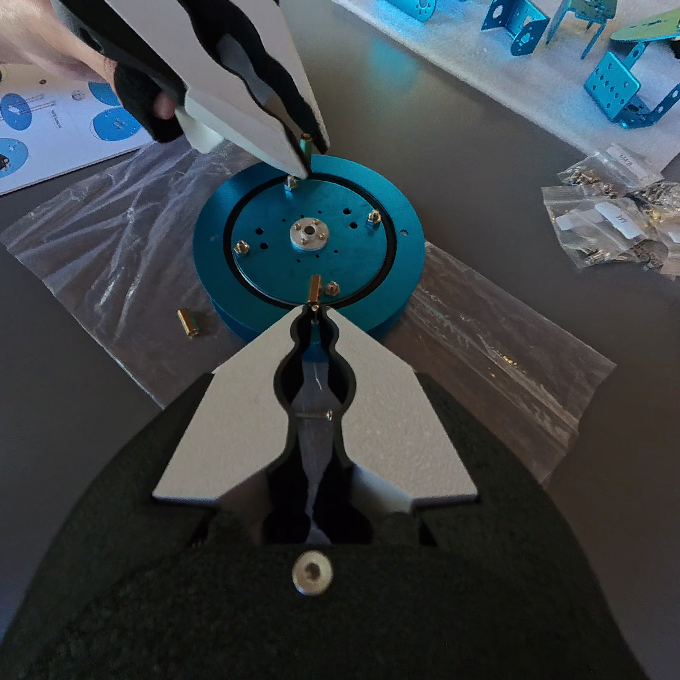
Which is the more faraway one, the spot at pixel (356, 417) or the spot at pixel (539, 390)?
spot at pixel (539, 390)
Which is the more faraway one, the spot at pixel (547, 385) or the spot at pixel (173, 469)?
spot at pixel (547, 385)
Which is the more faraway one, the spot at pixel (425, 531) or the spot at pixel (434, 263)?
spot at pixel (434, 263)
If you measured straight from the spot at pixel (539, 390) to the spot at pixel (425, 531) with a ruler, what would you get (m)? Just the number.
0.146
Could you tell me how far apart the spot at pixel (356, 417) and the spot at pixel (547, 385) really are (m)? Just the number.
0.142
